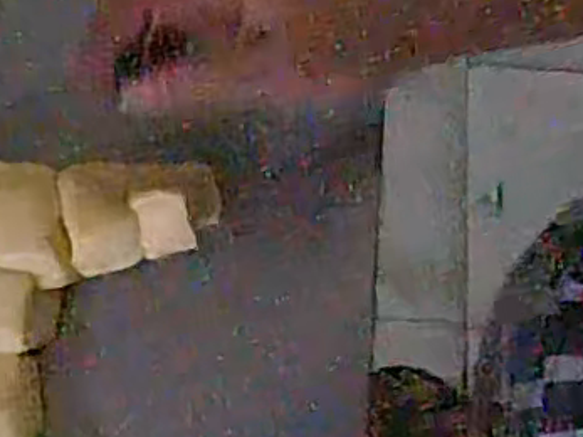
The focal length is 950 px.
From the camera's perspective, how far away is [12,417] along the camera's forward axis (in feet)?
1.294

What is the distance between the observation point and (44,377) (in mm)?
404

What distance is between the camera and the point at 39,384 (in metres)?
0.403

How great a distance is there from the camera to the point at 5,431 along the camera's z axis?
1.287ft

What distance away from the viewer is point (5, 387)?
1.303ft

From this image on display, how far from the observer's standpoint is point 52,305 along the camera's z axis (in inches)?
16.08

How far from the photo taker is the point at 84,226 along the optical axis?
1.298ft
